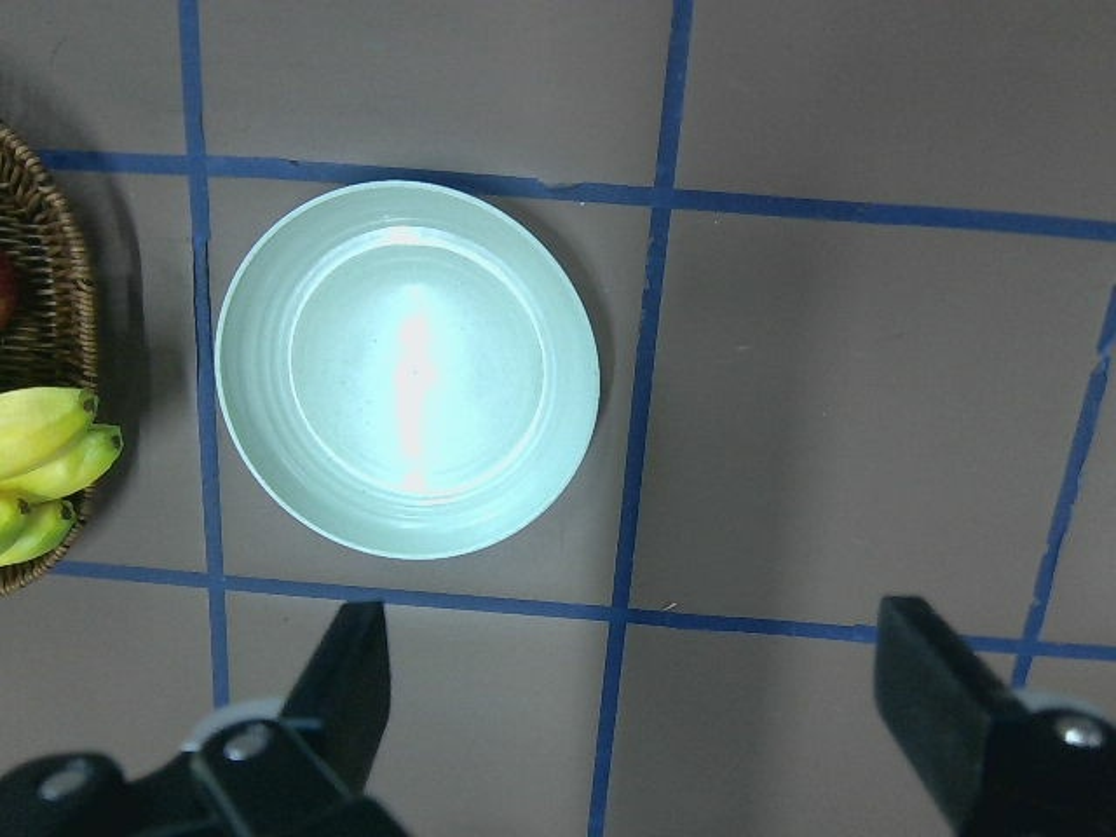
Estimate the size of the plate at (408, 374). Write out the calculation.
Physical span: about 19.4 cm
Edges: (268, 231), (544, 508)
Apparent span = sqrt((544 - 268)^2 + (508 - 231)^2) = 391 px
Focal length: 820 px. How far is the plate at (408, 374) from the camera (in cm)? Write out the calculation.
Depth = focal length * physical span / apparent span = 820 * 19.4 / 391 = 40.7 cm
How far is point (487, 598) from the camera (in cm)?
47.2
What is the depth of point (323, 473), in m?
0.441
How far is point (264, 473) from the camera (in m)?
0.426
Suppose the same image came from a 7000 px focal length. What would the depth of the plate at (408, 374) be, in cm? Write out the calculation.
Depth = focal length * physical span / apparent span = 7000 * 19.4 / 391 = 347.3 cm
